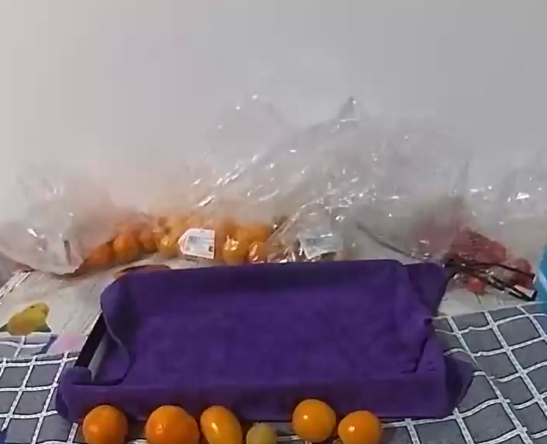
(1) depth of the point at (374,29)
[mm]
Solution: 610 mm.
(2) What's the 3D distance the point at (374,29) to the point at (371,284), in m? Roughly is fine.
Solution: 0.35 m.
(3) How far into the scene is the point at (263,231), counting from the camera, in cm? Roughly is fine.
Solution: 65 cm.
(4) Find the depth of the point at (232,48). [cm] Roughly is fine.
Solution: 65 cm.
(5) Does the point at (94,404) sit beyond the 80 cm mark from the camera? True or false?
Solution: False.
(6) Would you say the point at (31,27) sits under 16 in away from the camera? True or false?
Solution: False.
